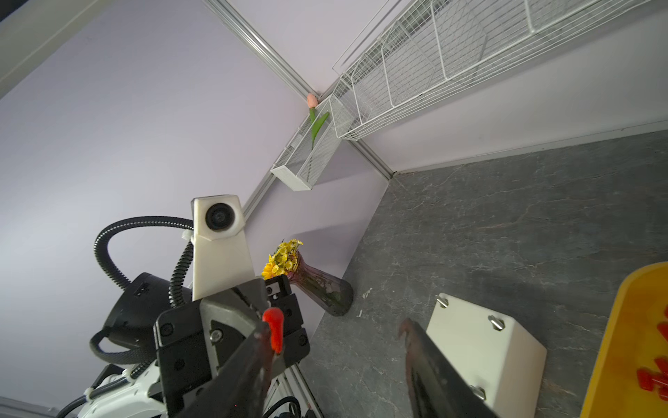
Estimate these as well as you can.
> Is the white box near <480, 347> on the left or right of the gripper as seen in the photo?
Right.
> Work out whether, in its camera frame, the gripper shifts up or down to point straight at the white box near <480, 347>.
Down.
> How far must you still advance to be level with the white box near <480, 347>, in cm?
Roughly 13 centimeters.
